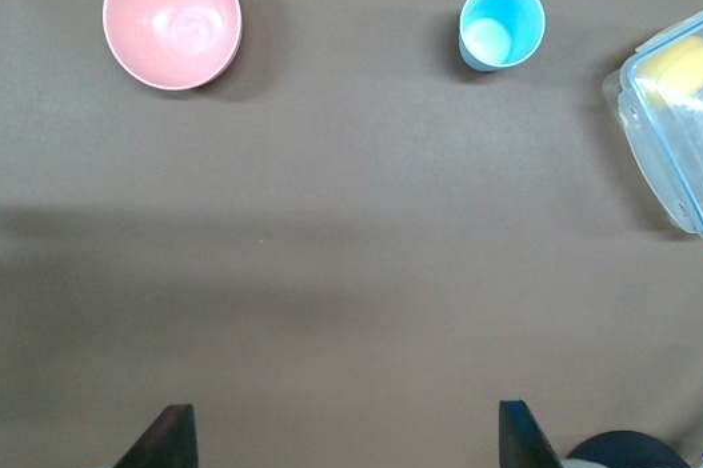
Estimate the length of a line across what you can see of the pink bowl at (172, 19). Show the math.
Real span ≈ 13.4 cm
Edge pixels: (102, 18), (242, 18)
Apparent span = 242 − 102 = 140 px
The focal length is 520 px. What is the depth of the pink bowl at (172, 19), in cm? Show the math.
Depth = focal length × real span ÷ apparent span = 520 × 13.4 ÷ 140 = 49.8 cm
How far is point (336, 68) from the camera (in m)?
0.55
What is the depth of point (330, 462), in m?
0.60
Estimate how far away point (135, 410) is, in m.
0.60
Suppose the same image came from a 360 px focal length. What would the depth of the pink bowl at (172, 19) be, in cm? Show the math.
Depth = focal length × real span ÷ apparent span = 360 × 13.4 ÷ 140 = 34.5 cm
